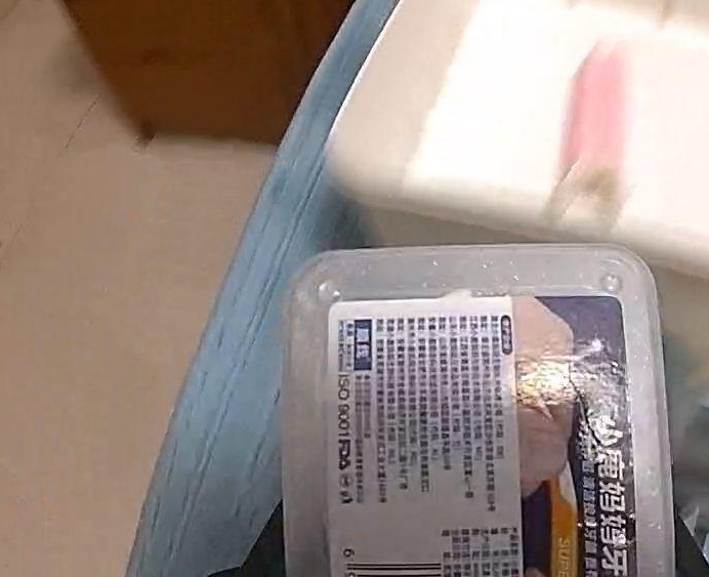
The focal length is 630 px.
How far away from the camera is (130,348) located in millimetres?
1098

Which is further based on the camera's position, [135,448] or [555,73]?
[135,448]

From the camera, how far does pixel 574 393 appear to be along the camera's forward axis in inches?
3.34

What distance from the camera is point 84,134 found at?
1.388 m

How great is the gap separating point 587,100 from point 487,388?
252mm

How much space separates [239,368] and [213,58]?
0.854 meters

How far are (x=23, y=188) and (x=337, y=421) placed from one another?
1.528 meters

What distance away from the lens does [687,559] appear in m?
0.080

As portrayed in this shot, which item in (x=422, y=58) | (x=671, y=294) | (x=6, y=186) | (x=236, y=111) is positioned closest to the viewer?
(x=671, y=294)

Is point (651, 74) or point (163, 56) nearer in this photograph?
point (651, 74)

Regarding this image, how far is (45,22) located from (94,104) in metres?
0.573

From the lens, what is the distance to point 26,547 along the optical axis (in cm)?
97.1

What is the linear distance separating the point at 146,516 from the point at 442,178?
224 mm

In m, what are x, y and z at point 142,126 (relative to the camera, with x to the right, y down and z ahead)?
(-0.466, -0.352, 1.286)

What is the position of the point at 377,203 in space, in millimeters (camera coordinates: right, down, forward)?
(8, -30, 218)

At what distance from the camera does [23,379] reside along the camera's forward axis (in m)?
1.121

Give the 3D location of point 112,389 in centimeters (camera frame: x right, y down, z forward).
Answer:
(-44.2, 17.0, 106.8)

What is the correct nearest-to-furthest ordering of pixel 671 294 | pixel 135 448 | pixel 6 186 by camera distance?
pixel 671 294 < pixel 135 448 < pixel 6 186

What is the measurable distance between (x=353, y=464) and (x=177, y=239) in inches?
45.55

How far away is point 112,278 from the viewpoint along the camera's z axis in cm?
117.7

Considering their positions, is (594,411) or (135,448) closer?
(594,411)

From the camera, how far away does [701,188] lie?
300 millimetres

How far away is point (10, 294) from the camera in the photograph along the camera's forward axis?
1221 millimetres
